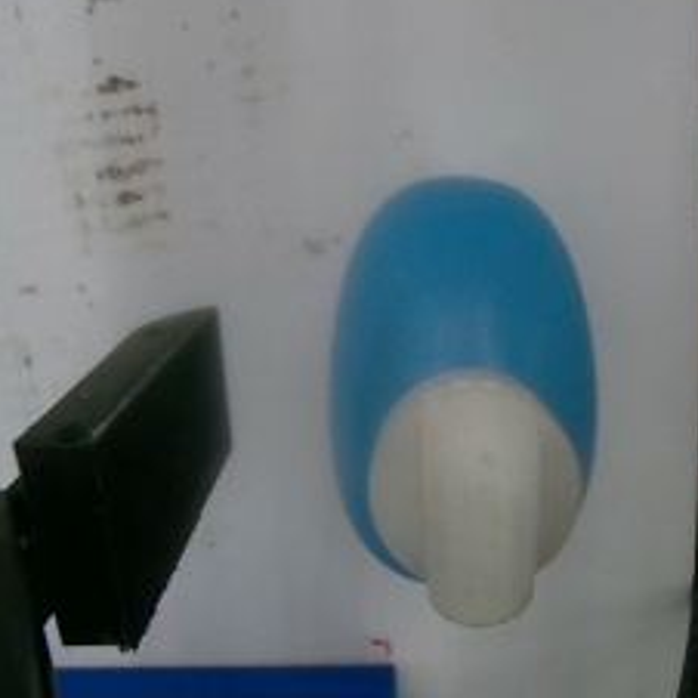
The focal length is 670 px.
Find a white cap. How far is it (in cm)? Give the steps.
Position in the image: (477, 477)
Opposite edges: (406, 400), (537, 568)
Apparent size = √((537 - 406)² + (568 - 400)²) = 213 px
Actual size ≈ 3.2 cm
Depth = focal length × actual size / apparent size = 670 × 3.2 / 213 = 10.1 cm
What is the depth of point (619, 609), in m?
0.307
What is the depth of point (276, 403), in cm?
29.3
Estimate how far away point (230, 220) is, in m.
0.281
